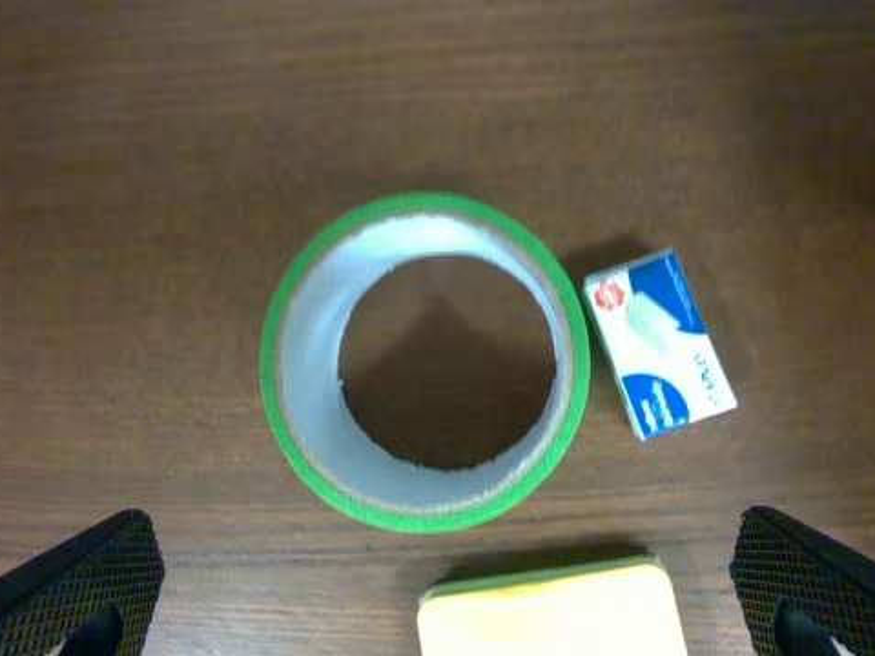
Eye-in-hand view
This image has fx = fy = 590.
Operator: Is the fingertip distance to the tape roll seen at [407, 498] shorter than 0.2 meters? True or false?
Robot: True.
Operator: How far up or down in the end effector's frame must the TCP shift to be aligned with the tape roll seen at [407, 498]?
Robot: 0.041 meters down.
